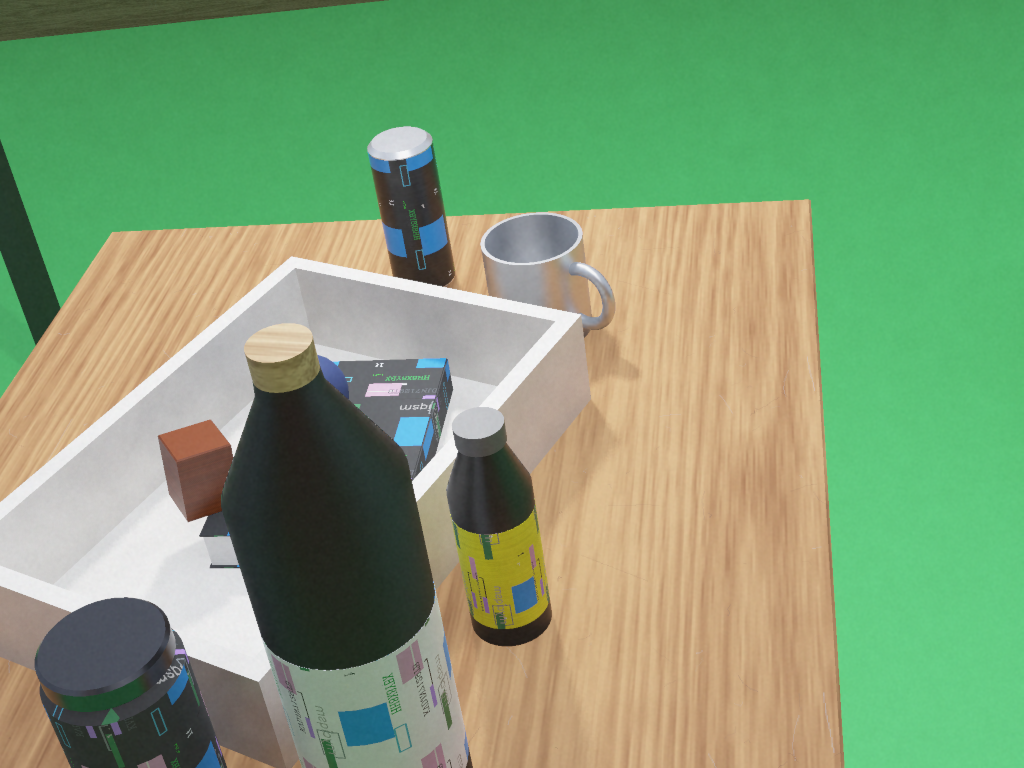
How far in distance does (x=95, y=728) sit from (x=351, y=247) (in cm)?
67.4

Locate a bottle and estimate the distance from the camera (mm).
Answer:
[497, 532], 864 mm

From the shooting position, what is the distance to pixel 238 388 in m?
1.15

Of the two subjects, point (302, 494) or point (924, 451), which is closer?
point (302, 494)

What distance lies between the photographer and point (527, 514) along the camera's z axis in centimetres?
87.0

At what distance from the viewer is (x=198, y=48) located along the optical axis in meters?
4.27

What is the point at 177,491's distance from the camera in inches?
39.20

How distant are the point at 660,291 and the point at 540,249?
0.10 meters

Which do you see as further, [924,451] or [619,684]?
[924,451]

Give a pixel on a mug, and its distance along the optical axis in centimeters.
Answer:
[544,277], 112.9 centimeters

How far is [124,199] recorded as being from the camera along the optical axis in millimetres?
3549

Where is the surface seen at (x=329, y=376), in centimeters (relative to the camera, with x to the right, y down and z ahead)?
(-12.6, -0.5, 103.7)

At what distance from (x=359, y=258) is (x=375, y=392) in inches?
10.17

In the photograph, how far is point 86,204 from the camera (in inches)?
139.89

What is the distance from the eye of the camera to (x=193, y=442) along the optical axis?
3.249 ft

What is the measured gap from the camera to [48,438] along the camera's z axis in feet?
3.81

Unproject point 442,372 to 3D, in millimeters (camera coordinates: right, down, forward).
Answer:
(-51, -9, 1110)

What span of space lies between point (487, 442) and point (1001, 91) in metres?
2.91

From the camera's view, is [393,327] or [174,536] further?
[393,327]
